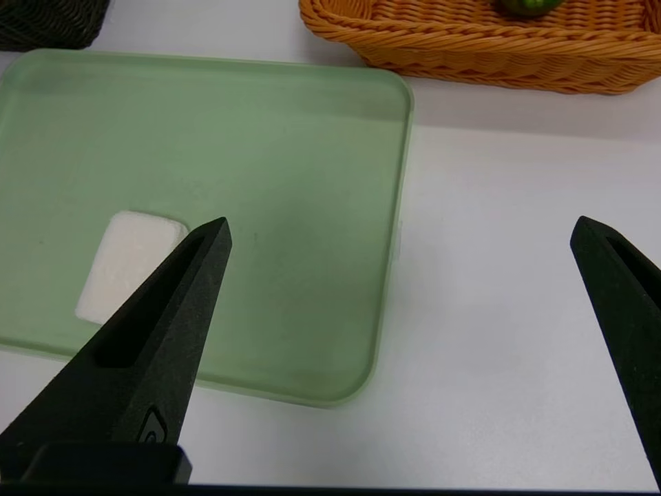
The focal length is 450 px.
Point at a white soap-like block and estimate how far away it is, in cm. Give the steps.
Location: (141, 236)
Endpoints: (76, 305), (158, 216)
Size in the image = √((158 − 76)² + (305 − 216)²) = 121 px
Real size ≈ 8.5 cm
Depth = focal length × real size / size in the image = 450 × 8.5 / 121 = 31.6 cm
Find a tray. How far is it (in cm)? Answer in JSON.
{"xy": [190, 140], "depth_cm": 38.4}
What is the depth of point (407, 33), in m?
0.295
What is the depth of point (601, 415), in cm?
29.1
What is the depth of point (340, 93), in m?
0.383
